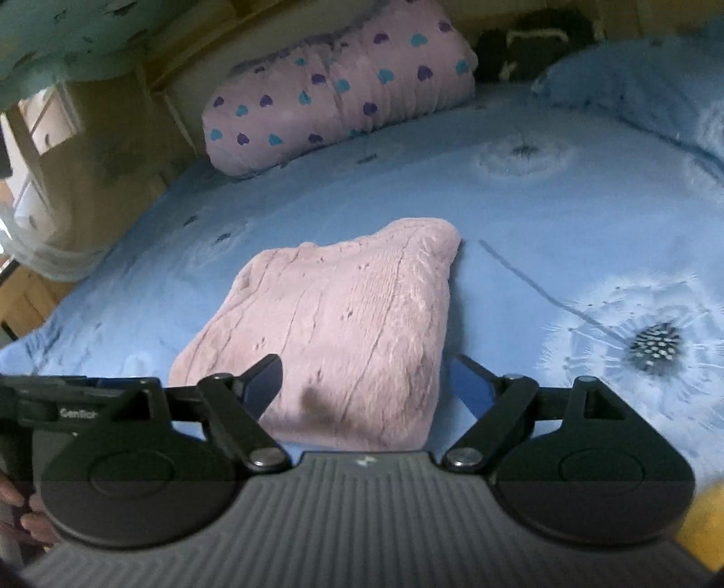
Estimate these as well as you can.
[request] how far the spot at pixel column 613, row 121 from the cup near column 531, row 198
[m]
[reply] This photo doesn't show any cup.
[request] Can you tell how far the spot at pixel column 96, row 300 is from the camera, in m?
[reply] 0.766 metres
